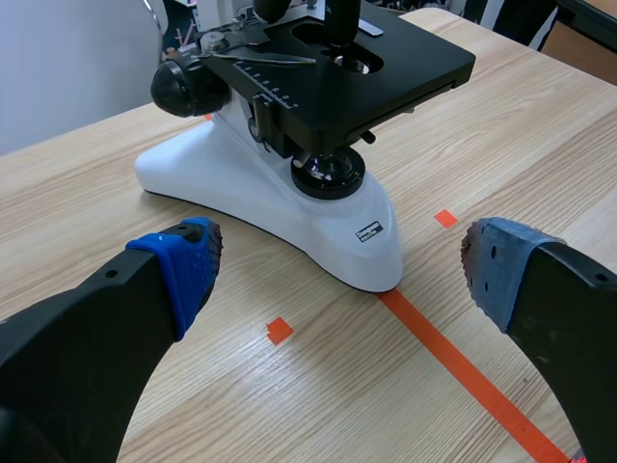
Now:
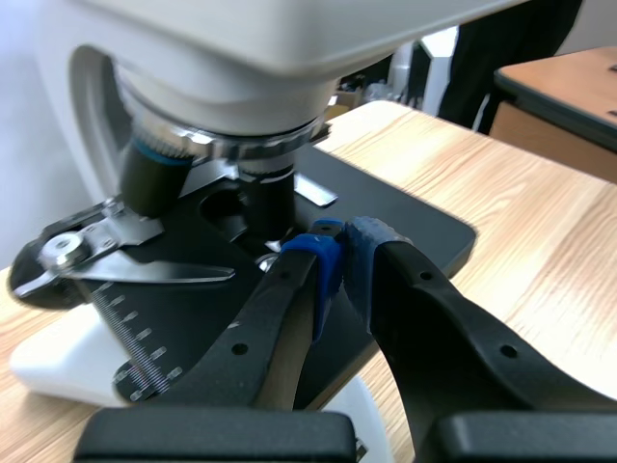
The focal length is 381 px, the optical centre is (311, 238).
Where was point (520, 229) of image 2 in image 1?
[537, 124]
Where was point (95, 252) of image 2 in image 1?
[231, 45]
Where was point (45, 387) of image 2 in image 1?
[158, 184]
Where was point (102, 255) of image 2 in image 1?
[234, 47]
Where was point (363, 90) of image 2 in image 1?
[419, 7]
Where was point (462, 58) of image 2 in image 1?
out of view
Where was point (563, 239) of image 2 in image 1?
[574, 135]
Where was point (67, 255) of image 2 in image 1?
[215, 42]
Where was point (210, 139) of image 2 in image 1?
out of view
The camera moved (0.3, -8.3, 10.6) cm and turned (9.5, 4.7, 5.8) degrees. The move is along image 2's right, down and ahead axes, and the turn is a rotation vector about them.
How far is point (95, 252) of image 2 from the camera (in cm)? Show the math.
In image 1: (231, 45)
Lens distortion: small
Without the rotation = (231, 45) rotated by (-9.5, -4.7, -5.8) degrees = (189, 126)
Parallax in y = 126 − 252 = -126 px
Pixels from centre = 126 − 238 = -112 px
Depth = (focal length × move down − pixels from centre × move ahead) ÷ parallax = (381 × (-8.3) − (-112) × 10.6) ÷ (-126) = (-3162.3 − (-1187.2)) ÷ (-126) = -1975.1 ÷ (-126) = 15.7 cm
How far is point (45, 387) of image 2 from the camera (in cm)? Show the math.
In image 1: (158, 184)
Lens distortion: small
Without the rotation = (158, 184) rotated by (-9.5, -4.7, -5.8) degrees = (120, 264)
Parallax in y = 264 − 387 = -123 px
Pixels from centre = 264 − 238 = 26 px
Depth = (focal length × move down − pixels from centre × move ahead) ÷ parallax = (381 × (-8.3) − 26 × 10.6) ÷ (-123) = (-3162.3 − 275.6) ÷ (-123) = -3437.9 ÷ (-123) = 28.0 cm
